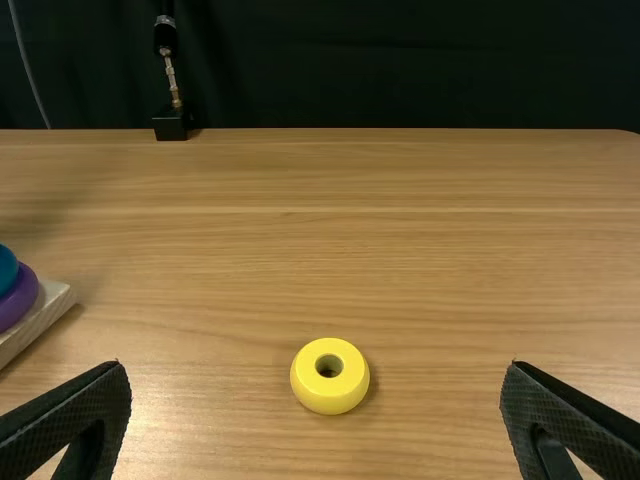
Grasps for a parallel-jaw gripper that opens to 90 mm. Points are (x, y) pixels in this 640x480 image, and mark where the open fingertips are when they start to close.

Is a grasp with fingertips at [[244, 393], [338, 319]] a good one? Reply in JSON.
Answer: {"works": false, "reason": "slips"}

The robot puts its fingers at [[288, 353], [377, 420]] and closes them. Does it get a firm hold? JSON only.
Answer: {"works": true}

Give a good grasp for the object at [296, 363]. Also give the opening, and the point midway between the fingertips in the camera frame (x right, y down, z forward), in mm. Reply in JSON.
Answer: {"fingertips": [[274, 381], [385, 386]], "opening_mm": 70, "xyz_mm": [10, 91, 247]}

